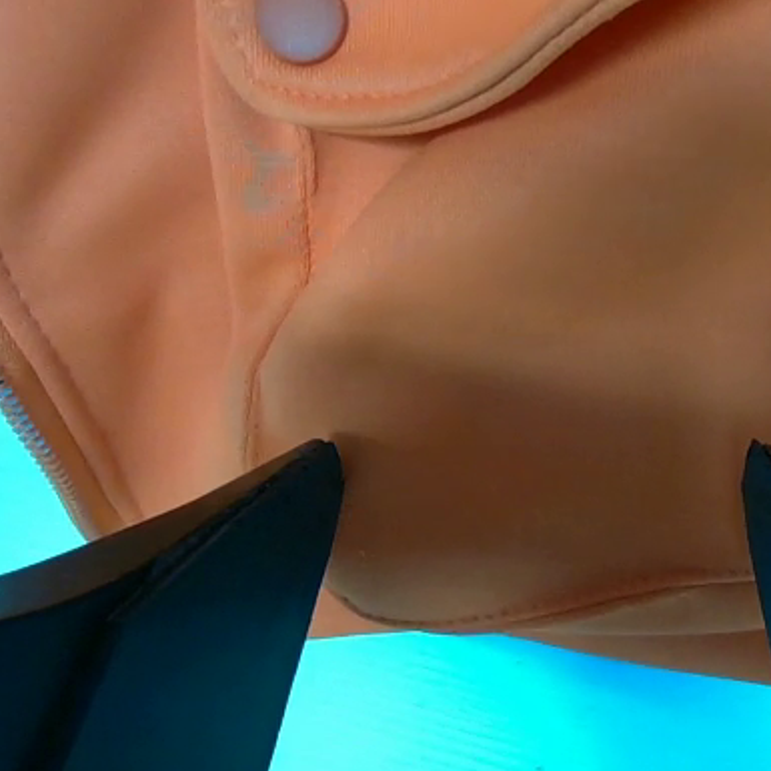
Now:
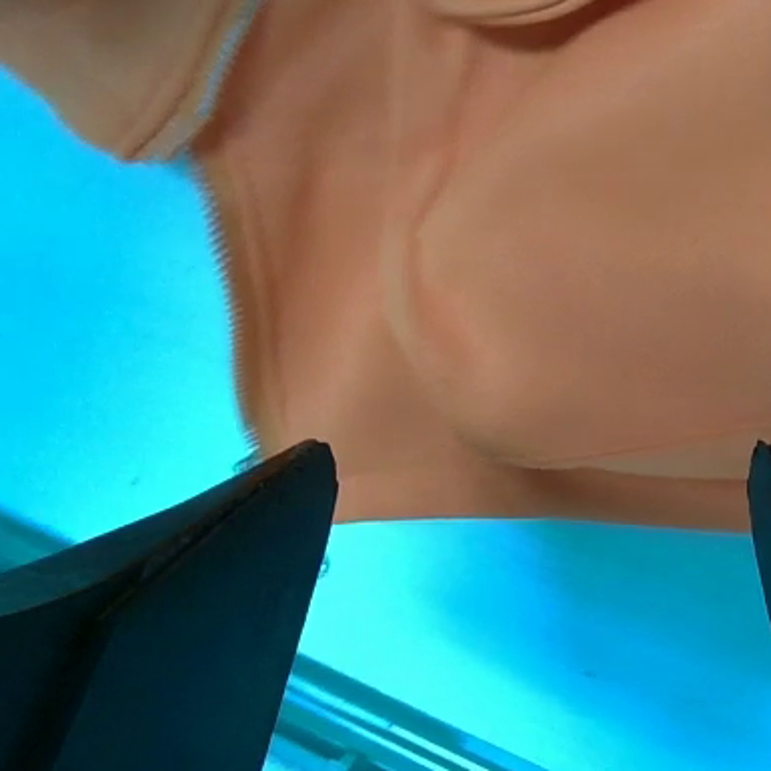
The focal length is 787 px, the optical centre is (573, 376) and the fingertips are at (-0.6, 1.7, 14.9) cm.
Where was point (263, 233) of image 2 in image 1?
[68, 375]
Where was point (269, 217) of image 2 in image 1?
[71, 356]
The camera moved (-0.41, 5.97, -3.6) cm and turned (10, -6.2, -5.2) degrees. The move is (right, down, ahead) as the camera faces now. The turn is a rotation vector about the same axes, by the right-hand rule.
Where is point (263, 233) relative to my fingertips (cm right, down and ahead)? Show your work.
Same point in image 1: (68, 375)
Lens distortion: small
Corrected for the turn = (68, 375) rotated by (-10, 6.2, 5.2) degrees = (173, 469)
Shift in y = 469 − 233 = 236 px
Pixels from centre = 469 − 376 = 93 px
Depth = (focal length × move down − pixels from centre × move ahead) / shift = (787 × 5.97 − 93 × (-3.6)) / 236 = (4698.39 − (-334.8)) / 236 = 5033.19 / 236 = 21.3 cm
Right of the camera = (x − centre x) × depth / focal length = (263 − 573) × 21.3 / 787 = -8.4 cm
Down from the camera = (y − centre y) × depth / focal length = (233 − 376) × 21.3 / 787 = -3.9 cm
From the fingertips = (right, down, depth) − fingertips = (-8.4, -3.9, 21.3) − (-0.6, 1.7, 14.9) = (-7.8, -5.6, 6.4) cm
If I closed now, would that point be between the fingertips? no
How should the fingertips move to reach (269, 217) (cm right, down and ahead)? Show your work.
Same point in image 1: (71, 356)
Lens distortion: small
Corrected for the turn = (71, 356) rotated by (-10, 6.2, 5.2) degrees = (179, 452)
Shift in y = 452 − 217 = 235 px
Pixels from centre = 452 − 376 = 76 px
Depth = (focal length × move down − pixels from centre × move ahead) / shift = (787 × 5.97 − 76 × (-3.6)) / 235 = (4698.39 − (-273.6)) / 235 = 4971.99 / 235 = 21.2 cm
Right of the camera = (x − centre x) × depth / focal length = (269 − 573) × 21.2 / 787 = -8.2 cm
Down from the camera = (y − centre y) × depth / focal length = (217 − 376) × 21.2 / 787 = -4.3 cm
From the fingertips = (right, down, depth) − fingertips = (-8.2, -4.3, 21.2) − (-0.6, 1.7, 14.9) = (-7.6, -6.0, 6.3) cm
If I closed now, would that point be between the fingertips? no
